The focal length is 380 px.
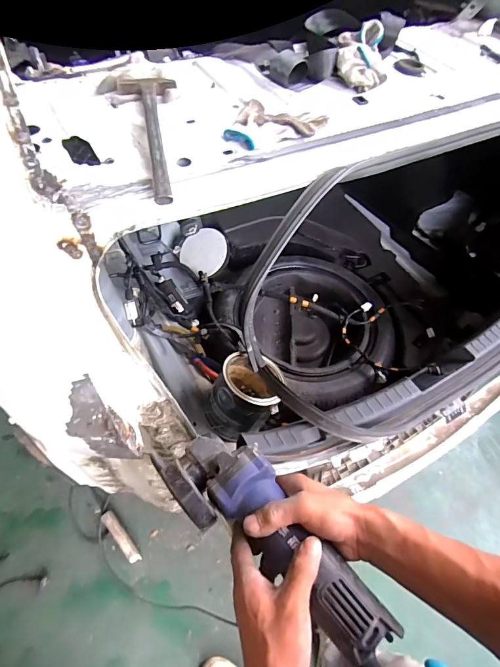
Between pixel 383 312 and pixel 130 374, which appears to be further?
pixel 383 312

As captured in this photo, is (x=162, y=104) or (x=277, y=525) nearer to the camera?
(x=277, y=525)

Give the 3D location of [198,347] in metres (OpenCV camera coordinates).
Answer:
(-0.149, 0.041, 1.085)

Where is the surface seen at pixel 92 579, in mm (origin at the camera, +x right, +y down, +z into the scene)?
(-487, 758, 1158)

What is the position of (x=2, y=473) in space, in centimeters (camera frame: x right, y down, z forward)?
(-87.2, 49.3, 132.1)

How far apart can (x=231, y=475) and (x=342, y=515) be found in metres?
0.116

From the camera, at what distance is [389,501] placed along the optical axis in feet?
4.712

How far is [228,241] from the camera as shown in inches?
51.15

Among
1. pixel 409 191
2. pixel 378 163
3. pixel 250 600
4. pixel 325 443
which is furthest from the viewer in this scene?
pixel 409 191

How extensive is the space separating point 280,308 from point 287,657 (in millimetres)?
1011

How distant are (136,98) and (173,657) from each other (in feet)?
4.611

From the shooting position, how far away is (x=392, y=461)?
3.043ft

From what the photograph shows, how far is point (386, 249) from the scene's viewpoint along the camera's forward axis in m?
1.396

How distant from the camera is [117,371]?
466 mm

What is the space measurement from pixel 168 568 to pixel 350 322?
969mm

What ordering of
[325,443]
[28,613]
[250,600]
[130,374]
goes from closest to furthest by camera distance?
[250,600]
[130,374]
[325,443]
[28,613]

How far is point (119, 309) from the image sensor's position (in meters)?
0.952

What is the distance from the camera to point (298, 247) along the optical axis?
135.7 cm

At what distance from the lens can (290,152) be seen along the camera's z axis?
58.3 centimetres

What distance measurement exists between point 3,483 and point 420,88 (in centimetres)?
166.3

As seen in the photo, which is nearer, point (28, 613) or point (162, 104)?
point (162, 104)

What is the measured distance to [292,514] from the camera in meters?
0.362

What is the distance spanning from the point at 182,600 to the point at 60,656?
1.145ft
